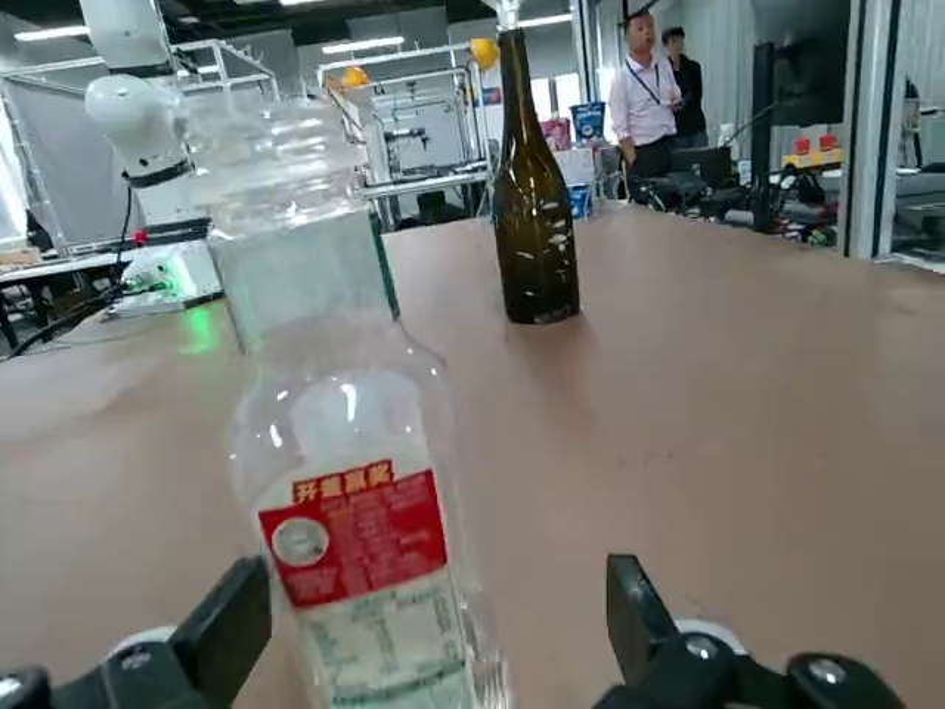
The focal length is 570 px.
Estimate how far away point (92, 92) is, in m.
0.904
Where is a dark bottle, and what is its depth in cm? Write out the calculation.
Location: (533, 206)
Endpoints: (514, 29), (543, 322)
Apparent size = √((543 − 514)² + (322 − 29)²) = 294 px
True size ≈ 29.2 cm
Distance from the camera = focal length × true size ÷ apparent size = 570 × 29.2 ÷ 294 = 56.6 cm
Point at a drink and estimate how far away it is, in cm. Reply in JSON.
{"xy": [343, 457], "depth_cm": 13.2}
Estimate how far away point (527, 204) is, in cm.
59.2
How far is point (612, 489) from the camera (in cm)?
31.8
